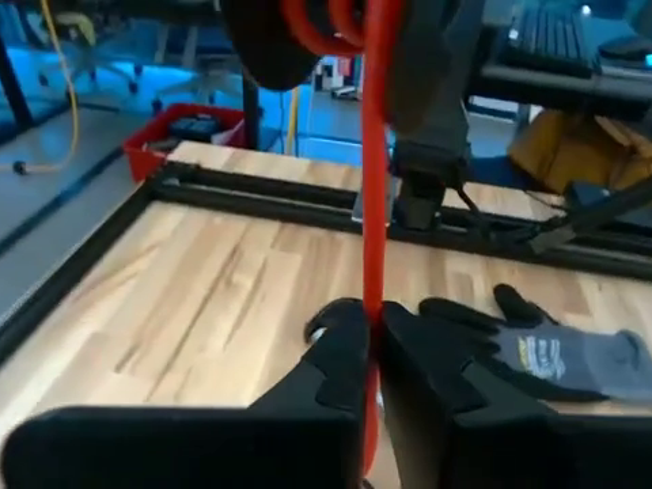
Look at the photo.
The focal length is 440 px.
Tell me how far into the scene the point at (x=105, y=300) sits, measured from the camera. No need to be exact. 462 mm.
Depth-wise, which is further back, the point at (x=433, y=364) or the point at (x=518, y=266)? The point at (x=518, y=266).
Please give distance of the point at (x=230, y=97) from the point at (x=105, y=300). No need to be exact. 2551 mm.
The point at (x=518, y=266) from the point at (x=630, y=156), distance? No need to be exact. 781 mm.
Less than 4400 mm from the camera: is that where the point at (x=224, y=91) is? Yes.
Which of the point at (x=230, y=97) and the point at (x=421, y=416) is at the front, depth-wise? The point at (x=421, y=416).
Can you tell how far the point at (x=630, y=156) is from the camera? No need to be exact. 1084 mm.
